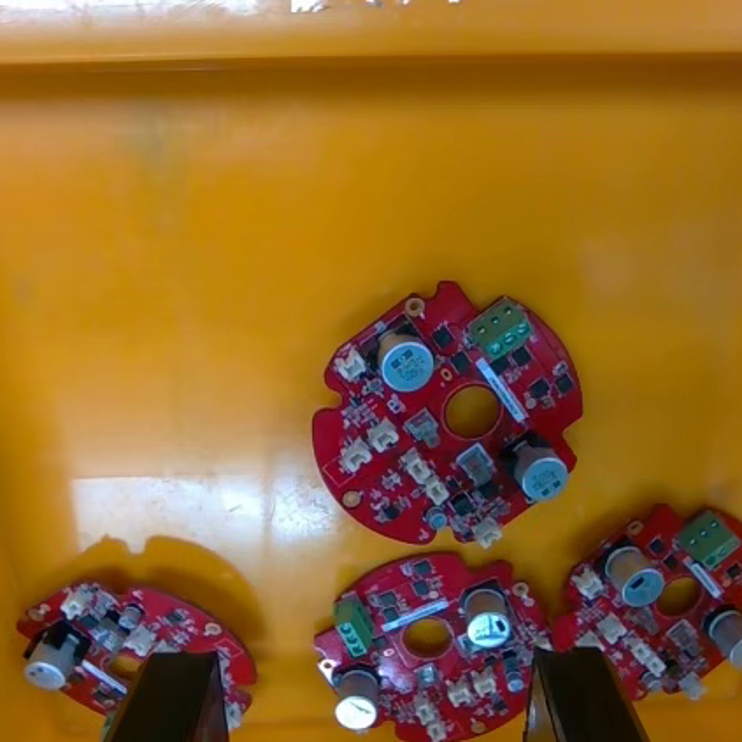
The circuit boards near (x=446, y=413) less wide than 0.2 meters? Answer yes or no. yes
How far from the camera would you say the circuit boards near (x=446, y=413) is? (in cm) 23.0 centimeters
